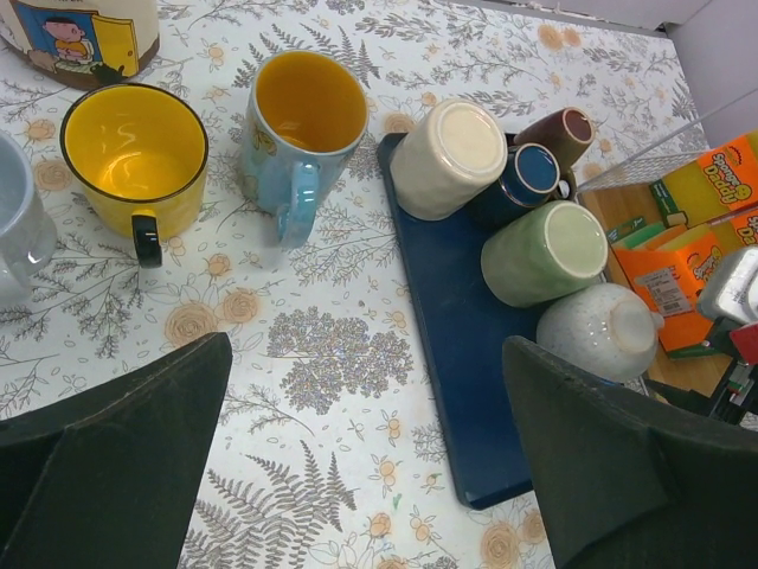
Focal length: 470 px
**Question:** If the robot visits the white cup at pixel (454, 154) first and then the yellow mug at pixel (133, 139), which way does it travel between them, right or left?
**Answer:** Left.

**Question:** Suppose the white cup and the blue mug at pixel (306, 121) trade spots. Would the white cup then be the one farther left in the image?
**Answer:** Yes.

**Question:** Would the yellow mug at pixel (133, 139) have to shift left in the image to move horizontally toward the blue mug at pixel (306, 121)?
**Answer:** No.

